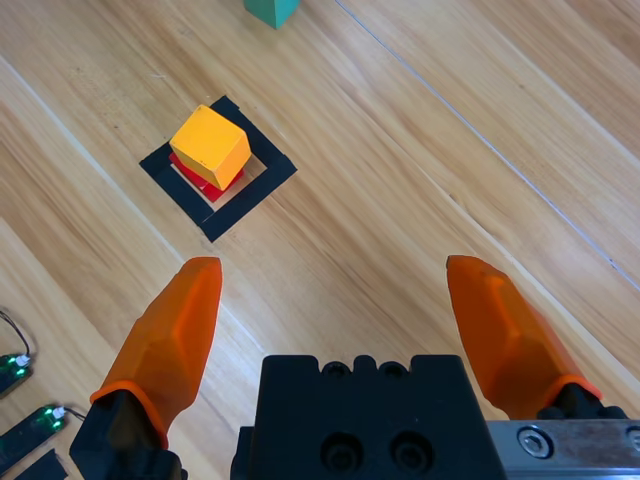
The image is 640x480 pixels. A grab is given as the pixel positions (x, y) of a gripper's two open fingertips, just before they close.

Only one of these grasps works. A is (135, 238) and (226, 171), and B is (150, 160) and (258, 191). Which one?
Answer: B

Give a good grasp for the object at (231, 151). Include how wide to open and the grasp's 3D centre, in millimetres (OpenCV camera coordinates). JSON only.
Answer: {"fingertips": [[165, 156], [265, 155]], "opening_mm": 78, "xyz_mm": [-82, -73, 309]}

